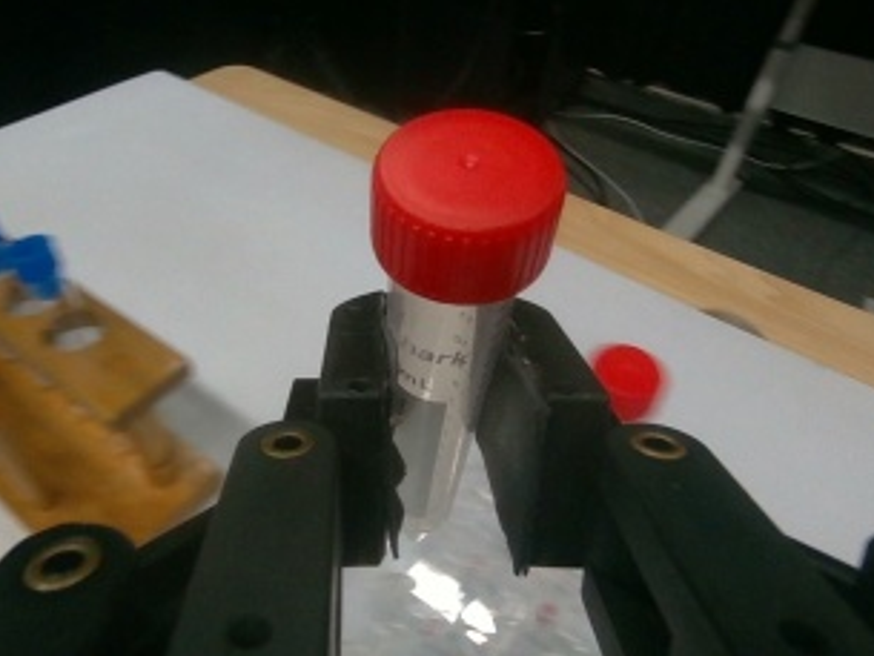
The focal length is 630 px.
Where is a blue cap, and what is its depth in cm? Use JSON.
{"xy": [32, 259], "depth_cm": 21.0}
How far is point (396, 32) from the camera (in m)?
1.47
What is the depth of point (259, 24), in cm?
149.2
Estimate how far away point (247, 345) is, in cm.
34.8
